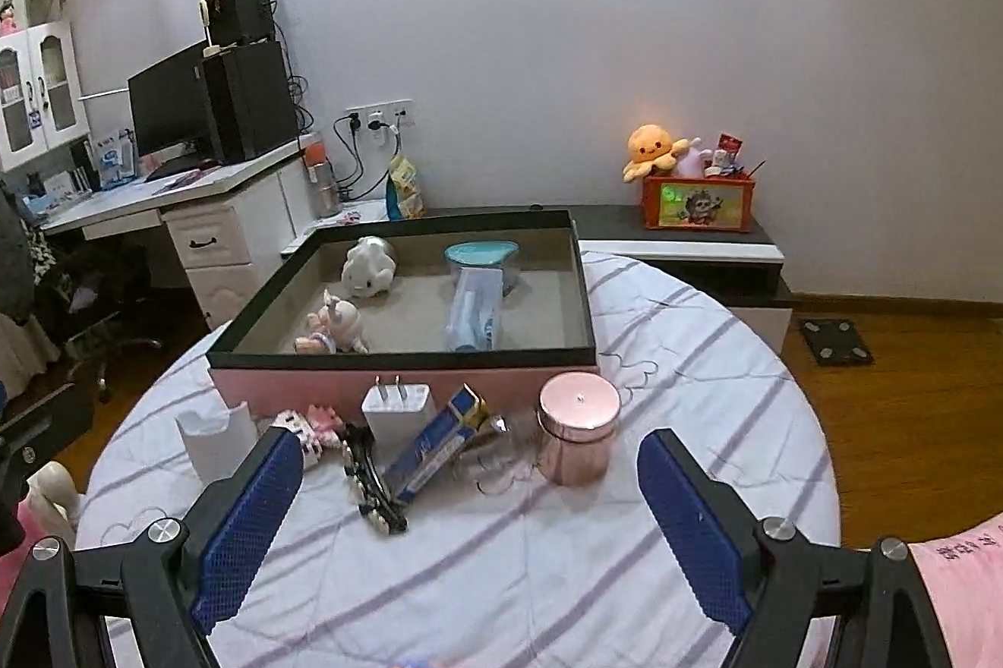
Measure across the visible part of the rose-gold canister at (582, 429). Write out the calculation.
Physical size ≈ 3.9 cm
Endpoints: (541, 429), (614, 429)
Size in pixels = 614 - 541 = 73 px
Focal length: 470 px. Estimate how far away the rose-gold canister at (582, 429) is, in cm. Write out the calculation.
Depth = focal length × physical size / size in pixels = 470 × 3.9 / 73 = 25.1 cm
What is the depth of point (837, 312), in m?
1.396
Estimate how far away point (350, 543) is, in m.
0.233
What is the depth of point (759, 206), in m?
1.322
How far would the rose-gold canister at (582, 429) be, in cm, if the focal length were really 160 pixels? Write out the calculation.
Depth = focal length × physical size / size in pixels = 160 × 3.9 / 73 = 8.5 cm
